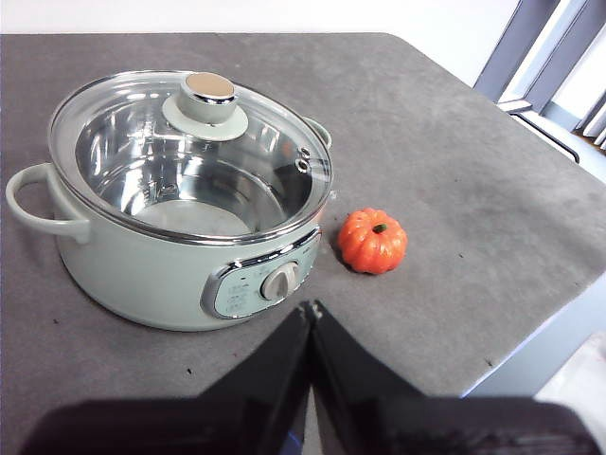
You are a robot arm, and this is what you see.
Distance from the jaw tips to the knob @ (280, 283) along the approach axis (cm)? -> about 20.6cm
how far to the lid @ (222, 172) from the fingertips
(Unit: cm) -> about 38.0cm
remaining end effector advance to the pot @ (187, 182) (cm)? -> about 36.6cm
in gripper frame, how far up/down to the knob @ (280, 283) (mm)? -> 98mm down
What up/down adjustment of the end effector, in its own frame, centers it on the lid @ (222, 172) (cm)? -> 4.1cm down
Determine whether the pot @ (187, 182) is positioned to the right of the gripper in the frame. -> nope
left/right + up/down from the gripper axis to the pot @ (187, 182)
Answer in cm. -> 14.0cm to the left, 5.2cm down
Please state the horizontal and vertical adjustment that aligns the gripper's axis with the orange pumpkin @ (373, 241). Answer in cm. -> 7.3cm to the right, 11.4cm down
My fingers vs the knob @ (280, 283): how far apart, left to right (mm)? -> 24mm to the left
